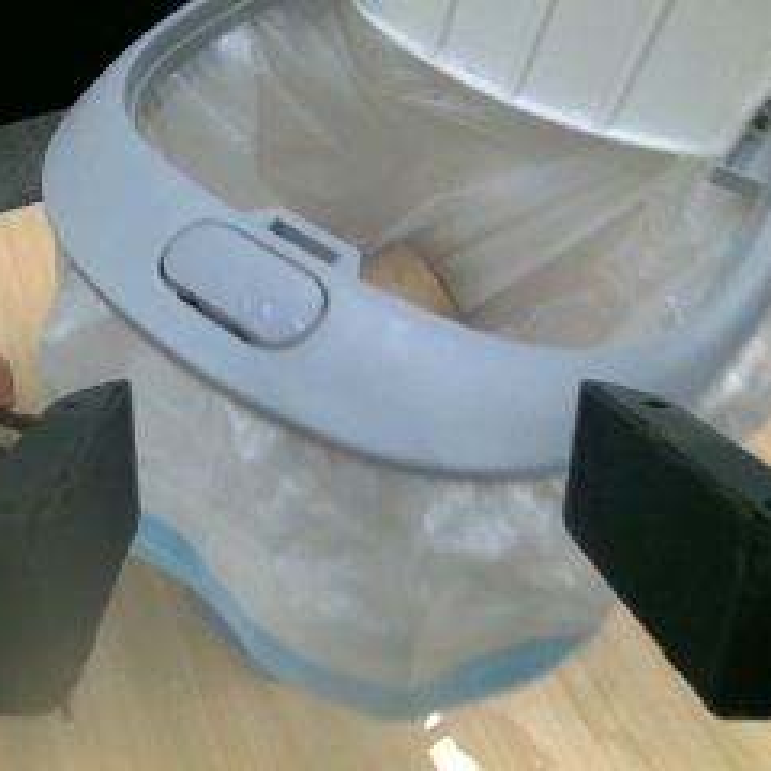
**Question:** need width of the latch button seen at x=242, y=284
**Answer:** ~2.1 centimetres

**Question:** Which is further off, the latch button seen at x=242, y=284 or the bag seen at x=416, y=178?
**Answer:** the bag

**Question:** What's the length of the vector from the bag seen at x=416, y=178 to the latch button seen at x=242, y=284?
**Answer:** ~19.9 centimetres

